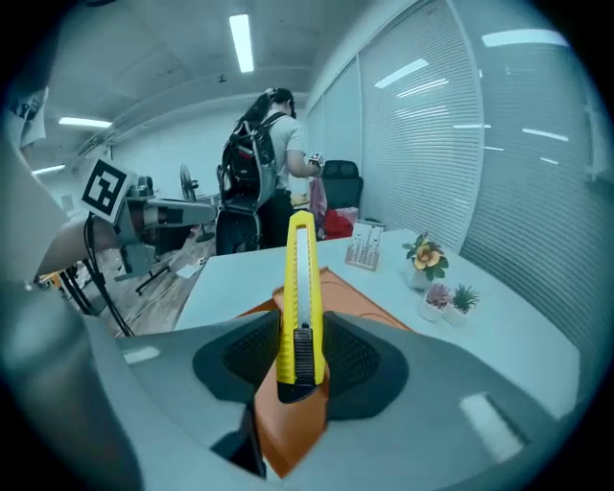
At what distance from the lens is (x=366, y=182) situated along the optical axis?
128.8cm

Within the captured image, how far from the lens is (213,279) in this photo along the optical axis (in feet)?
1.30

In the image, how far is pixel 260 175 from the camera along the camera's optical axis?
2.029ft

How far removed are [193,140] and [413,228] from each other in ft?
13.88

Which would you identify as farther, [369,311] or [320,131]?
[320,131]

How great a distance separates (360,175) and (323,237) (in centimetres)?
77.1

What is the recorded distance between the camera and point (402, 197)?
0.90 meters

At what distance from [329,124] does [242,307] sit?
239.5 cm

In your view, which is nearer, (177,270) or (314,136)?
(177,270)

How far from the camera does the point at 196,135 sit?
7.737 ft

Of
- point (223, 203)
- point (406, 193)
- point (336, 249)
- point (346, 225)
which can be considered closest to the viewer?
point (336, 249)

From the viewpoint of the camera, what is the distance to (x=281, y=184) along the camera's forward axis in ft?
2.50

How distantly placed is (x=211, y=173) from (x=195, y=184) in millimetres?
940

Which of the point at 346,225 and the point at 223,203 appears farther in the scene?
the point at 346,225

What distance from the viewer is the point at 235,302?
0.32 m

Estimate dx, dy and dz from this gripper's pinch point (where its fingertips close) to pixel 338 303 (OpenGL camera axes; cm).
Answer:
(6.5, -5.5, -13.5)

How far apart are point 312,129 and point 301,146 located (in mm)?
2480

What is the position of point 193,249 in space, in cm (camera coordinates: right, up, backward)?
(-186.3, -12.7, -206.5)

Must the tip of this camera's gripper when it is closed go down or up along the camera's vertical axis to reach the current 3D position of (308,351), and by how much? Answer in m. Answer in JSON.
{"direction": "down", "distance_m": 0.026}

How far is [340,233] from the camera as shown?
115.9 centimetres

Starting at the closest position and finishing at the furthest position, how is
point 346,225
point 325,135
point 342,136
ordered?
point 346,225
point 342,136
point 325,135

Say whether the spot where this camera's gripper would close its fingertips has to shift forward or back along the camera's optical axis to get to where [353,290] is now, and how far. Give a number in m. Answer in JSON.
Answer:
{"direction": "forward", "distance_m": 0.155}

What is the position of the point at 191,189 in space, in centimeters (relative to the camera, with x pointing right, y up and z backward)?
(-192.0, 89.2, -200.0)

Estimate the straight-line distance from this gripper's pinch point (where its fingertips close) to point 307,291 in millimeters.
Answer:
18

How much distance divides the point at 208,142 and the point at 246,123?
317.1 centimetres

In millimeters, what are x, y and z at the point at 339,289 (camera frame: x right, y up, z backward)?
(66, -92, -272)

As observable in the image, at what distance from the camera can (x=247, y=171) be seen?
66.9 centimetres
